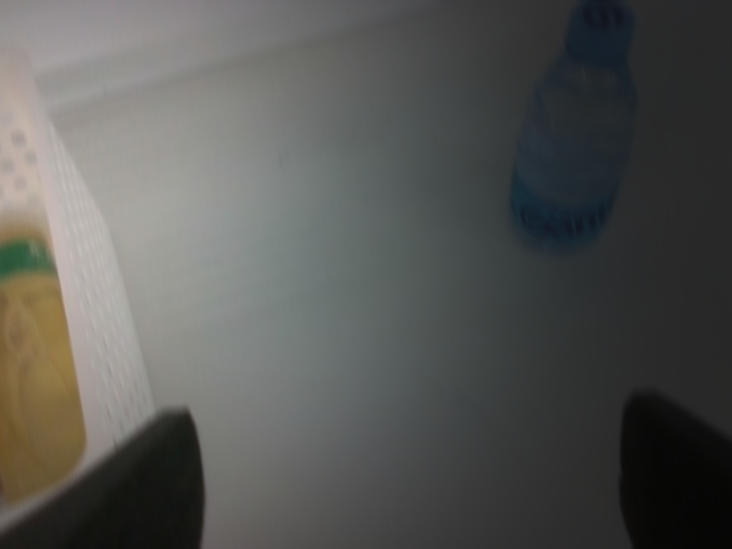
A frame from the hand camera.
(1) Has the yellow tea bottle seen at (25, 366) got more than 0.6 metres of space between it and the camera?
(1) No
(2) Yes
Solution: (1)
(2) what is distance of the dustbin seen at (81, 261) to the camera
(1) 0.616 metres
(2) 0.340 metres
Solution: (2)
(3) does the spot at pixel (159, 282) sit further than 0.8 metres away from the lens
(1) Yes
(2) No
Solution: (2)
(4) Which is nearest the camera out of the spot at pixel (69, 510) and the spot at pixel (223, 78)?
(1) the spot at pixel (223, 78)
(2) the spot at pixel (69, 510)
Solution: (2)
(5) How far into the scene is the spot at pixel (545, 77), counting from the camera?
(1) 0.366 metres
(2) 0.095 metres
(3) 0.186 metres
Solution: (1)
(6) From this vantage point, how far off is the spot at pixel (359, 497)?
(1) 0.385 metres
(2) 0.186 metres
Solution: (1)
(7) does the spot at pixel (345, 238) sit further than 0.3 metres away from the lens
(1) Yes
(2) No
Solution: (1)
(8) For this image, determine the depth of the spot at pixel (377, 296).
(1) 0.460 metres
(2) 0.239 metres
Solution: (1)
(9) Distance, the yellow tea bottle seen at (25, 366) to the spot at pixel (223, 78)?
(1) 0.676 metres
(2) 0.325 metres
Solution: (2)
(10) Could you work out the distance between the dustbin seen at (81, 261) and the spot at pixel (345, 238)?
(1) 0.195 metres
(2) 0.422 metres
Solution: (1)
